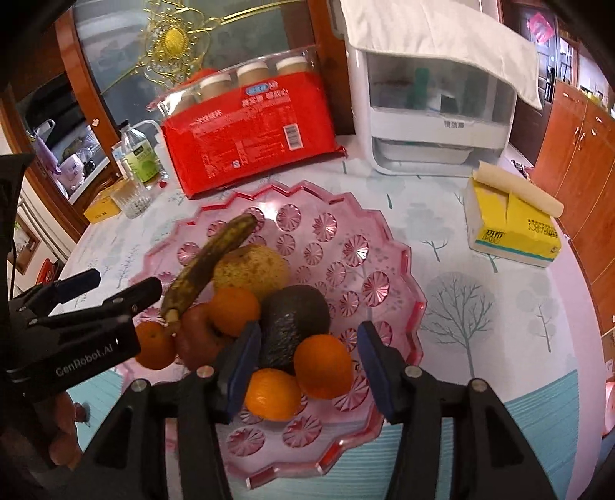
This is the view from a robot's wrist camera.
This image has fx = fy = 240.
is pixel <499, 250> nearer to camera compared to pixel <374, 374>
Return a boolean.
Answer:
false
Estimate the camera's range to pixel <445, 133>. In centimeters, please. Write numbers in words.
Answer:
twenty-four centimetres
How far is pixel <391, 87> from where the picture was taken? In centimeters, please. Write numbers in words.
Answer:
twenty-two centimetres
Distance of pixel <363, 284> from the lens? In centimeters, please. Write numbers in words.
Answer:
twenty centimetres
Which sits further from the lens, pixel <295, 180> or pixel <322, 254>?
Answer:
pixel <295, 180>
Please give distance of pixel <374, 374> from pixel <499, 250>. In centimeters, please. Write numbers in words.
Answer:
twenty-five centimetres
How far is pixel <295, 180> to pixel <322, 254>? In centimeters, please. Write numbers in words.
Answer:
nineteen centimetres
Can you estimate how far pixel <445, 133> is from pixel <363, 284>? In centimeters, please. Write numbers in words.
Answer:
twenty-four centimetres
